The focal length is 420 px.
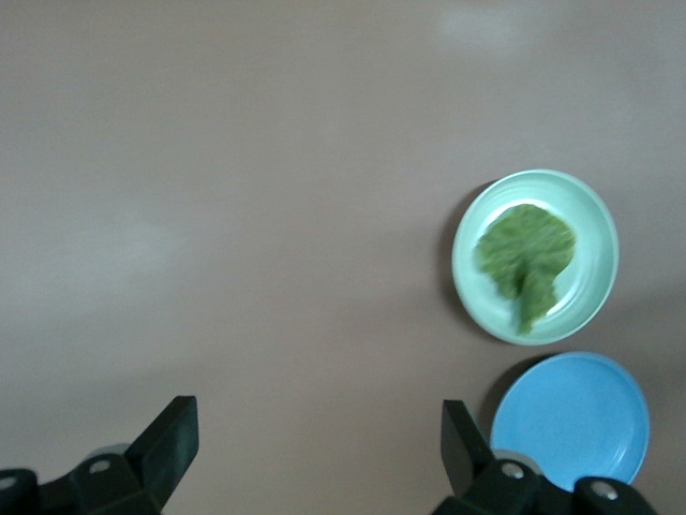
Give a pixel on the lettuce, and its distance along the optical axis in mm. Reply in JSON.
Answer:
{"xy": [523, 250], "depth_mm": 486}

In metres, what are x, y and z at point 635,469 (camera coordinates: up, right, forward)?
(-0.254, 0.354, 0.505)

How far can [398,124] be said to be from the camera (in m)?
0.481

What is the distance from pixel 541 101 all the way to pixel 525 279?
0.216 meters

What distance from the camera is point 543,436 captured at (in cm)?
50.6

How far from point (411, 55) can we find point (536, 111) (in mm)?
166

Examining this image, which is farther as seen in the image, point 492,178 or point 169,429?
point 492,178

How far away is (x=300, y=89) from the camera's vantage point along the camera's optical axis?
468mm

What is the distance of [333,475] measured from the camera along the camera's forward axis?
492 millimetres

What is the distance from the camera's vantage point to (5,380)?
453mm

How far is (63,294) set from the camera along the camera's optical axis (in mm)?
454

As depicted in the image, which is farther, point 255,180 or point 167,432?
point 255,180

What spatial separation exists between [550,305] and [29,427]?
60.8 cm

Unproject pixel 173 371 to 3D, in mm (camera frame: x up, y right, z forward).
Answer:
(-124, -196, 467)

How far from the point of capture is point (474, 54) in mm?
488

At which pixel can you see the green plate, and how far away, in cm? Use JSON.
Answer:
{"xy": [595, 221], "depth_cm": 49.0}

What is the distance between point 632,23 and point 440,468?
0.592 meters

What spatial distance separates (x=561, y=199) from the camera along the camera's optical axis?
19.30 inches
